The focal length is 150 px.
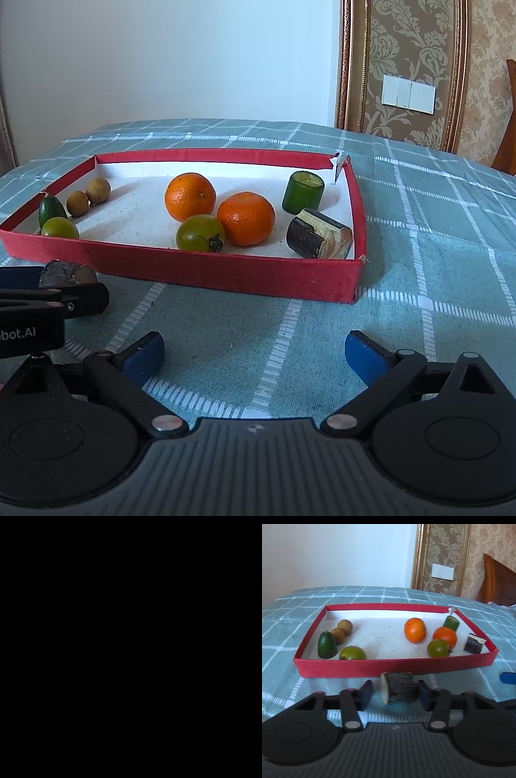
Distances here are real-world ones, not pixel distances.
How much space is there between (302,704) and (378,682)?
11.0 cm

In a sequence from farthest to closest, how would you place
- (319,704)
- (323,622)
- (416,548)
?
(416,548) → (323,622) → (319,704)

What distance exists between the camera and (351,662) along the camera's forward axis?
16.0cm

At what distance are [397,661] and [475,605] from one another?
22.48 inches

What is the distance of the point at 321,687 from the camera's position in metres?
0.164

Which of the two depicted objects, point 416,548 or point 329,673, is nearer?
point 329,673

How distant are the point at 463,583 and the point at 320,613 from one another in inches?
41.14

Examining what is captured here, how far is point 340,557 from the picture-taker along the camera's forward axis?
2.213ft

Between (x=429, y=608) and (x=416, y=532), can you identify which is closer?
(x=429, y=608)

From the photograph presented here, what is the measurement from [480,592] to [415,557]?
2.166 feet

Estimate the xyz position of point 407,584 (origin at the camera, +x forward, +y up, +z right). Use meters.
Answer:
(0.832, 0.412, 0.112)

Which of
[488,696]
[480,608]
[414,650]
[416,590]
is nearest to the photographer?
[488,696]

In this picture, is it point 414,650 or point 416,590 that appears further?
point 416,590

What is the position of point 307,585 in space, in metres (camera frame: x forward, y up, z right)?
(0.715, 0.386, -0.497)

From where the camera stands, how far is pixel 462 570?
2.663 ft

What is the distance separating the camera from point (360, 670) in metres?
0.171

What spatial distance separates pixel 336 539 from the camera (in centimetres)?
60.3

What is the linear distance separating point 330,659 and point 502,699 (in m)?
0.265

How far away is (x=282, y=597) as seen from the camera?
1.571 feet

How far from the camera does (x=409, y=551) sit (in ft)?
2.388

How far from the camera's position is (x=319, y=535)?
0.554 m

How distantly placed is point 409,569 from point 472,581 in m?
0.578

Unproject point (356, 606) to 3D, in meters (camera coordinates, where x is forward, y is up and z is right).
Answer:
(0.311, 0.098, -0.074)
